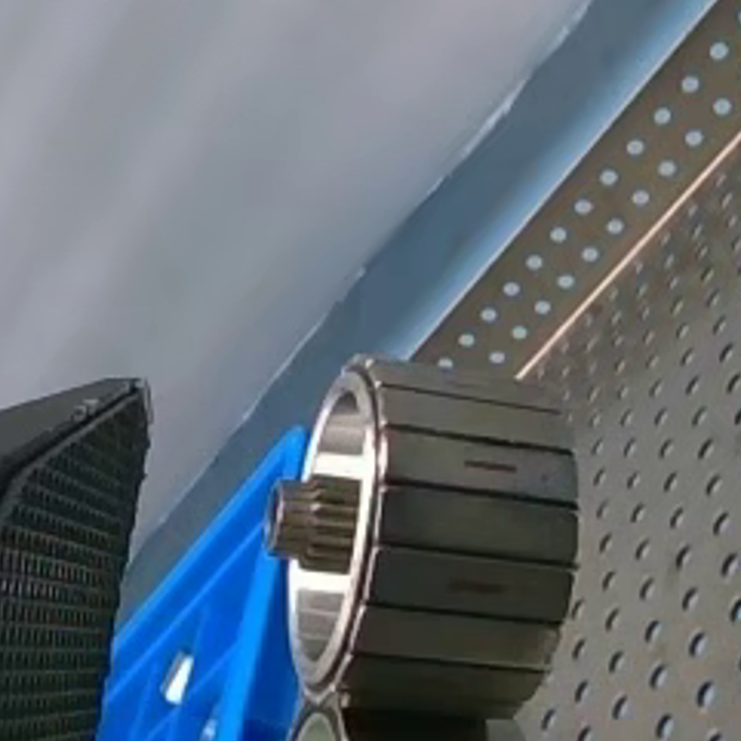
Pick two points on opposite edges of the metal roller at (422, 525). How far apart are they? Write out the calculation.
Actual size ≈ 3.7 cm
Edges: (406, 709), (437, 369)
Size in pixels = √((437 - 406)² + (709 - 369)²) = 341 px
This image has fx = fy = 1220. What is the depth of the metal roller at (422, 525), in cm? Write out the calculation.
Distance from the camera = focal length × actual size / size in pixels = 1220 × 3.7 / 341 = 13.2 cm
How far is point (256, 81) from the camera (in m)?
0.702
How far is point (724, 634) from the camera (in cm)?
33.0
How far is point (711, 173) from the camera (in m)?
0.490
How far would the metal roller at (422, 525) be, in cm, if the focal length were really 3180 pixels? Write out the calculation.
Distance from the camera = focal length × actual size / size in pixels = 3180 × 3.7 / 341 = 34.5 cm
